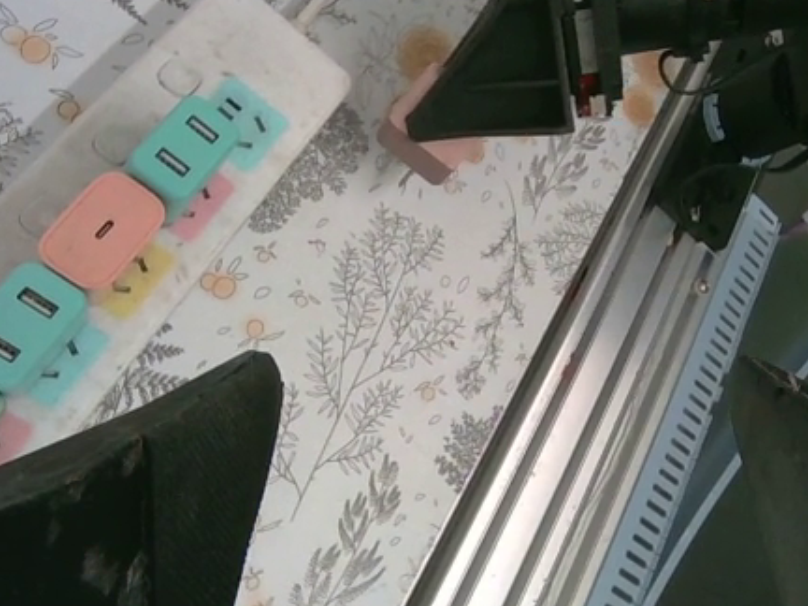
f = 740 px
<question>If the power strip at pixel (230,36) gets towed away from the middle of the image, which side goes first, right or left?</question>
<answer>left</answer>
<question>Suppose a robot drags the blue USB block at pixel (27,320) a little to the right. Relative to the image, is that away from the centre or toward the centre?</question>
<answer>toward the centre</answer>
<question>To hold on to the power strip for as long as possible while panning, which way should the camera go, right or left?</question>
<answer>left</answer>
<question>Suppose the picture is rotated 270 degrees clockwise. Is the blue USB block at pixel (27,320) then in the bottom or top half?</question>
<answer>bottom</answer>
